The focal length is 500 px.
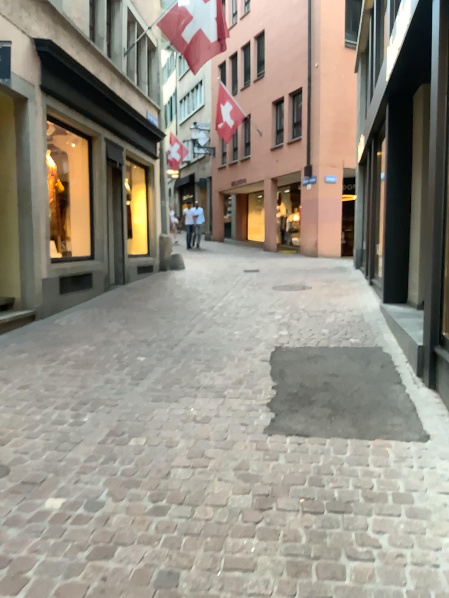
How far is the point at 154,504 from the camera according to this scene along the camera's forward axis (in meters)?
2.27

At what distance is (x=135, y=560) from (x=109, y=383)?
213 centimetres

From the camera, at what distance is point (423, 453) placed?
8.72ft

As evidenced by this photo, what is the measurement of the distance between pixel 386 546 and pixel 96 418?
1.97m

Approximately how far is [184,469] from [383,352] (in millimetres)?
2557

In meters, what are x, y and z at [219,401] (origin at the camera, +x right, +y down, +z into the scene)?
(-0.03, 0.76, 3.49)

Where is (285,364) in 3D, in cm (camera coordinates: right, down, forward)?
(53, 62, 432)

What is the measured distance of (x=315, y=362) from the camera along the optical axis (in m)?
4.36

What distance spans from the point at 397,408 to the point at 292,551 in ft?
5.24

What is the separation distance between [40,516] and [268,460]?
1137mm

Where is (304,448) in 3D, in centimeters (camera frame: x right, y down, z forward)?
(44, 86, 276)

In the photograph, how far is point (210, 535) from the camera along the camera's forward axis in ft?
6.68

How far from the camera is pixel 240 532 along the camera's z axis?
2.05 meters

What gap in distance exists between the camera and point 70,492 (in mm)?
2396

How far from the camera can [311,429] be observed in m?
3.00

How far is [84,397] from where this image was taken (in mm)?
3631

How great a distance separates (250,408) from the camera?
11.0 ft
